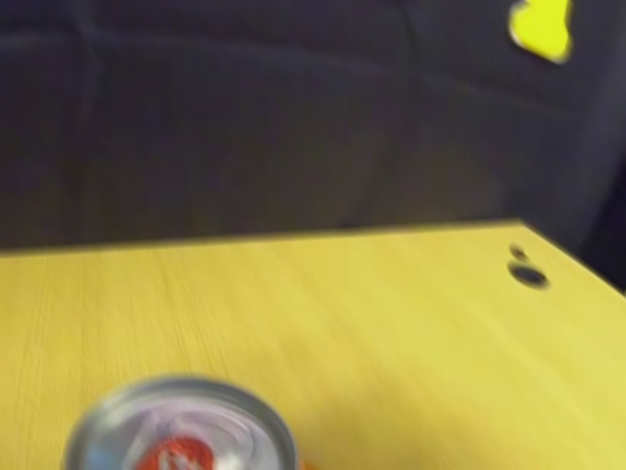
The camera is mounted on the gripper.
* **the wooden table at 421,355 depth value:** 16.1 in.
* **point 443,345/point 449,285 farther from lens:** Point 449,285.
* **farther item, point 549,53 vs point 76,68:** Point 549,53.
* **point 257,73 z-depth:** 15.8 in.
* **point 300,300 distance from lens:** 17.7 in.
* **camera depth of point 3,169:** 13.9 in.
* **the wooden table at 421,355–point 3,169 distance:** 16.7 in.
